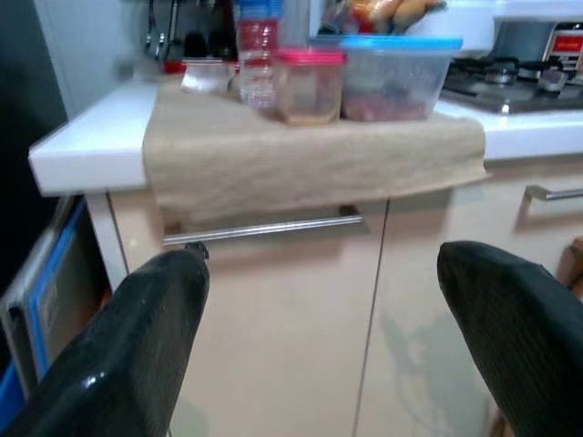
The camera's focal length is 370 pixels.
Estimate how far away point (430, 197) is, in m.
0.421
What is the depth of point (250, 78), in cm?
45.6
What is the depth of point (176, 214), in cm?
33.2
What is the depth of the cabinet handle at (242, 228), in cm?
37.9
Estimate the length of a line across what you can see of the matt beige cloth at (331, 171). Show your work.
Real size ≈ 29.6 cm
Edges: (144, 146), (449, 187)
Apparent size = sqrt((449 - 144)^2 + (187 - 146)^2) = 308 px
